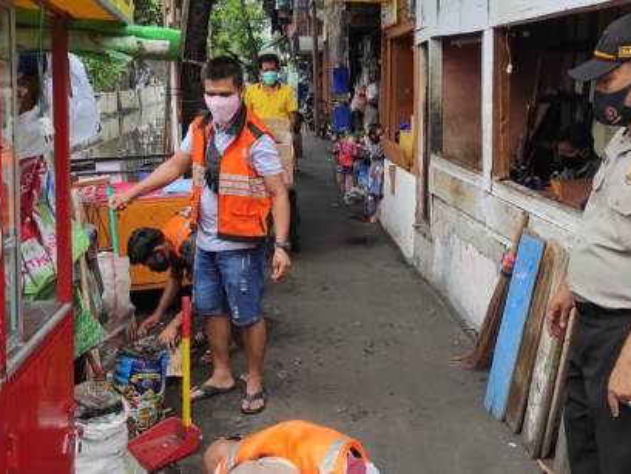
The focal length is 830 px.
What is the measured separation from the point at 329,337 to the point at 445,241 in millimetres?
1463

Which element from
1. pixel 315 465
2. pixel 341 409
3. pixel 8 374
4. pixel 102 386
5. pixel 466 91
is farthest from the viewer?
pixel 466 91

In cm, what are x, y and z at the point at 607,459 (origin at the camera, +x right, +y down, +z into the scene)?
(91, 70, 257)

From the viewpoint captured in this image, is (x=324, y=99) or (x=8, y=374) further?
(x=324, y=99)

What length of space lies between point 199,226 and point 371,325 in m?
2.21

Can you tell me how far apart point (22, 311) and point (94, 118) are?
185 cm

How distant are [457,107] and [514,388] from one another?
342 centimetres

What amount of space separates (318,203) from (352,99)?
112 inches

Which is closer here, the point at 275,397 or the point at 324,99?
the point at 275,397

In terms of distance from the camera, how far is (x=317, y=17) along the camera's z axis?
20.9m

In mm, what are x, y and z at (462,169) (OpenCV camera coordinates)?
(1121, -519, 6293)

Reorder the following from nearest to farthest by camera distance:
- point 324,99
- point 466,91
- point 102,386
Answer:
point 102,386 → point 466,91 → point 324,99

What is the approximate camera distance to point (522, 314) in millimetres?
4351

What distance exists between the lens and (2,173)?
81.0 inches

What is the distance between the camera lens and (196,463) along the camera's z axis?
3859 millimetres

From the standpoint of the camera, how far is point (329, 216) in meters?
10.9

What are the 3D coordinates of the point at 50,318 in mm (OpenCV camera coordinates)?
(-856, 264, 2686)

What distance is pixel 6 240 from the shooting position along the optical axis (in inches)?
84.5

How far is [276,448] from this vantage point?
2.68 meters

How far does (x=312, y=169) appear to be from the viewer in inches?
634

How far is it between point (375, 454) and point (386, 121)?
646 centimetres

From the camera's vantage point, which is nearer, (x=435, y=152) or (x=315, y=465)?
(x=315, y=465)

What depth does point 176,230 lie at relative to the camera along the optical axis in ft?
16.6
